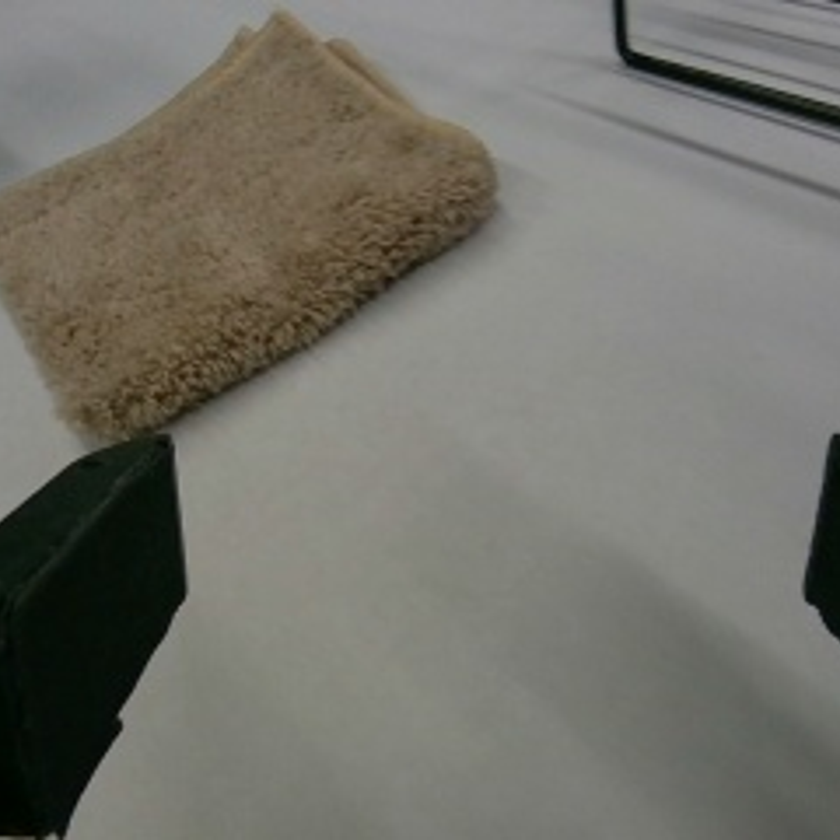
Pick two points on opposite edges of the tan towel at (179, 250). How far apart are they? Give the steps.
True size ≈ 12.5 cm
Endpoints: (29, 348), (404, 105)
Apparent size = √((404 - 29)² + (348 - 105)²) = 447 px
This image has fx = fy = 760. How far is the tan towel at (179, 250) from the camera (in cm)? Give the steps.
Distance = focal length × true size / apparent size = 760 × 12.5 / 447 = 21.3 cm
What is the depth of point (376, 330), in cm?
19.6
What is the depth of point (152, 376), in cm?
18.6
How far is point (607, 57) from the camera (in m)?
0.244
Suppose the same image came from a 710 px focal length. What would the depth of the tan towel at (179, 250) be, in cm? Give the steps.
Distance = focal length × true size / apparent size = 710 × 12.5 / 447 = 19.9 cm
